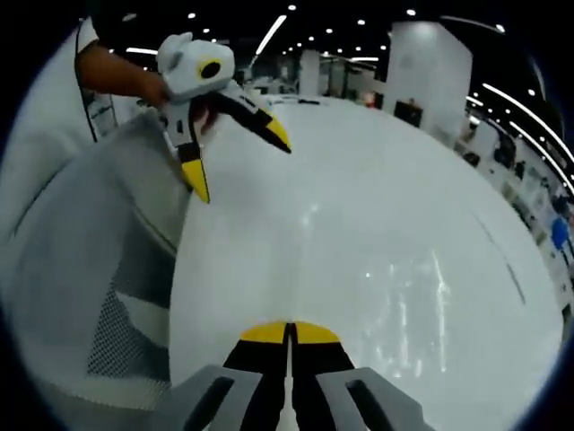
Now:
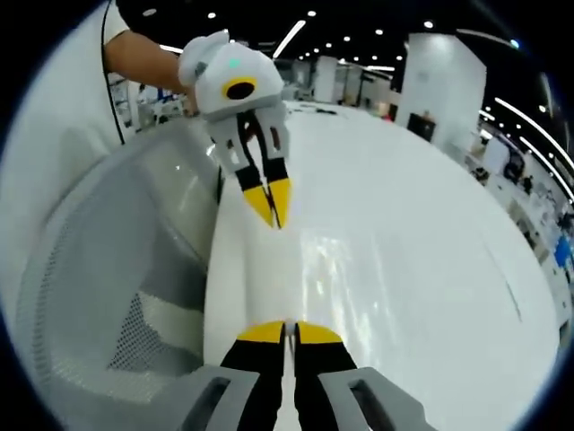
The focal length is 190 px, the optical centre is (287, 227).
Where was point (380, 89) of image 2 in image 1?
[365, 79]
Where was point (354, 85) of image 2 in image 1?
[339, 77]
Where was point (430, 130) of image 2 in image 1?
[417, 117]
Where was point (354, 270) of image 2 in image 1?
[347, 263]
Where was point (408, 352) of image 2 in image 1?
[412, 348]
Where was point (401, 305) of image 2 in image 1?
[400, 298]
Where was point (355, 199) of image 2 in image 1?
[344, 187]
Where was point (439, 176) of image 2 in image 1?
[431, 160]
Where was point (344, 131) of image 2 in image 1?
[330, 121]
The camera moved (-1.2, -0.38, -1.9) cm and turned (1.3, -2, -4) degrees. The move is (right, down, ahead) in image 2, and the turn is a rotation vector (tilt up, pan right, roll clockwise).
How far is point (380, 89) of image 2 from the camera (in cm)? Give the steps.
In image 1: (365, 79)
Lens distortion: too large to triangulate
Estimated depth: about 340.3 cm
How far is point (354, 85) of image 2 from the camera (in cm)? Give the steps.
In image 1: (339, 77)
Lens distortion: too large to triangulate
Estimated depth: about 372.7 cm
